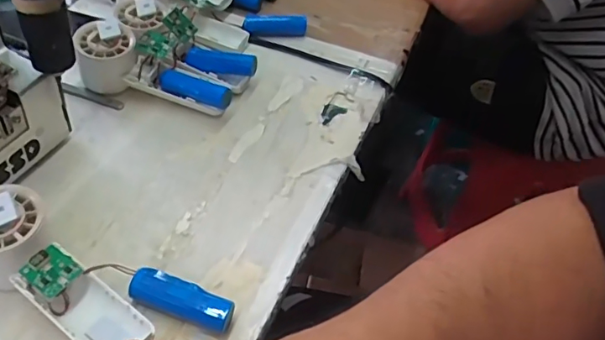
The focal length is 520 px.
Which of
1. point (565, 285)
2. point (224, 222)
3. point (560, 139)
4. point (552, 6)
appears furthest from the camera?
point (560, 139)

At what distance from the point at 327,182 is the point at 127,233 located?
17.3cm

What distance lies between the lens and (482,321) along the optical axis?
28.6 centimetres

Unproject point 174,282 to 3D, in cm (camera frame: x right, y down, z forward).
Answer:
(-9.0, 7.8, 35.8)

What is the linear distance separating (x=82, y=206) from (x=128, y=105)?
0.418 feet

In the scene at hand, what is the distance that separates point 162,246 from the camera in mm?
396

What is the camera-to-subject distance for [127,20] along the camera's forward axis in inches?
19.96

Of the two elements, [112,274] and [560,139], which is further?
[560,139]

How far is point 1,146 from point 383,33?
1.421 feet

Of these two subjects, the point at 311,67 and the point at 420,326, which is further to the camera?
the point at 311,67

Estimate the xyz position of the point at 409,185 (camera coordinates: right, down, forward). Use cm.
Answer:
(25.8, 3.5, 129.6)

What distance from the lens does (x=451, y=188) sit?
1454 millimetres

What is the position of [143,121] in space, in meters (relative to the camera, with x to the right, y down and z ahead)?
(-0.153, -0.047, 0.483)

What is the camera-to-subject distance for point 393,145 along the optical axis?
154.7cm

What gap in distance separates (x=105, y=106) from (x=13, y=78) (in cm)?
11.2

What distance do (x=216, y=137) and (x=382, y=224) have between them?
82.0 centimetres

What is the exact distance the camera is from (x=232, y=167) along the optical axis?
1.502ft

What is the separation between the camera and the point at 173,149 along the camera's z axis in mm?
458

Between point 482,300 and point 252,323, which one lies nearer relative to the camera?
point 482,300

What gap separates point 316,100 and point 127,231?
23.2 cm

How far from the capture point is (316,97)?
531mm

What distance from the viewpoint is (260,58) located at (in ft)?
1.851

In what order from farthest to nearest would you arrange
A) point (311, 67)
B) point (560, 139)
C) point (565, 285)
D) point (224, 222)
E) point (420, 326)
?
1. point (560, 139)
2. point (311, 67)
3. point (224, 222)
4. point (565, 285)
5. point (420, 326)
